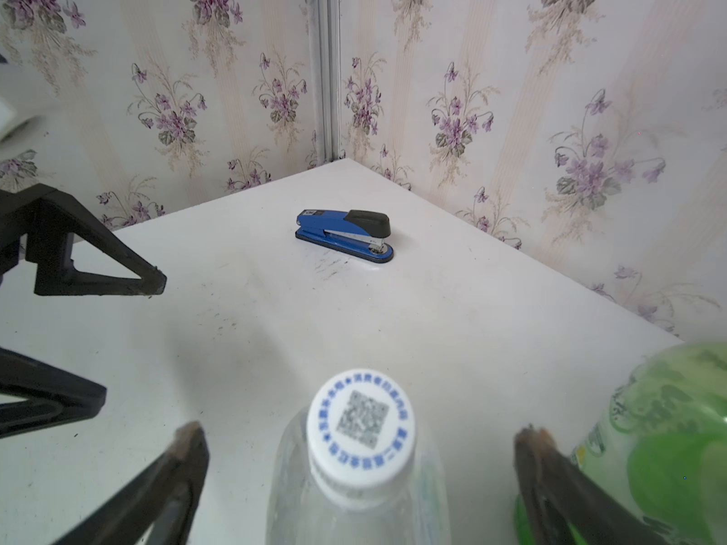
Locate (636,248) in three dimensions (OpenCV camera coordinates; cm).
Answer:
(34.7, -2.9, 39.9)

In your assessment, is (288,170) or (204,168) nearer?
(204,168)

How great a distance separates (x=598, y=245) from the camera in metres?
0.426

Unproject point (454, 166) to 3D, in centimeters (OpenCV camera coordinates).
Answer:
(15.7, -17.2, 53.8)

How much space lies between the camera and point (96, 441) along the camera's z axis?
0.257 metres

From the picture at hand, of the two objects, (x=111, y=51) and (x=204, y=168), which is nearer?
(x=111, y=51)

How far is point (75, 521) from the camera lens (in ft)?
0.716

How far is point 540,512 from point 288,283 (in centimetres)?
35.9

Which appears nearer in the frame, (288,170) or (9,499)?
(9,499)

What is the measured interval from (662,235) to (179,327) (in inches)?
22.94

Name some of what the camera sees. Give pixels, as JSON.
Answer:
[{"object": "white cap", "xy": [361, 427]}]

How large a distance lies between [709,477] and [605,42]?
417 mm

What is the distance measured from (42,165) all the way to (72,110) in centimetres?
9.1

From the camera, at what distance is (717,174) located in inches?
12.98

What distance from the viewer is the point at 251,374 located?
1.013ft

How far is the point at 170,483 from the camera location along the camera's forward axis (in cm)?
7.7

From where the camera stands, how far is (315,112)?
710 mm

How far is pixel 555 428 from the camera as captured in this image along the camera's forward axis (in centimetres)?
28.3
